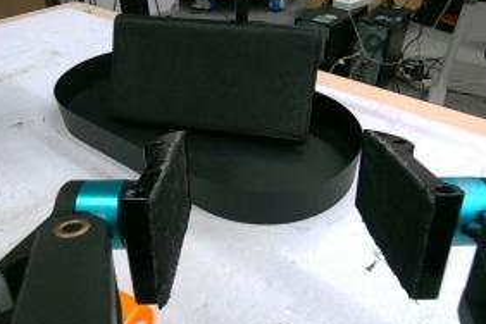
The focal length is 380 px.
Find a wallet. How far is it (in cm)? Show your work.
Position in the image: (212, 74)
Opposite edges: (112, 64), (314, 85)
Span in the image = sqrt((314 - 112)**2 + (85 - 64)**2) = 203 px
True span ~ 18.3 cm
Distance = focal length * true span / span in the image = 380 * 18.3 / 203 = 34.3 cm
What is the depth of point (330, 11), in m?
1.597
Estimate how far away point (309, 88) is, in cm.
30.9
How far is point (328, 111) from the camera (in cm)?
33.4
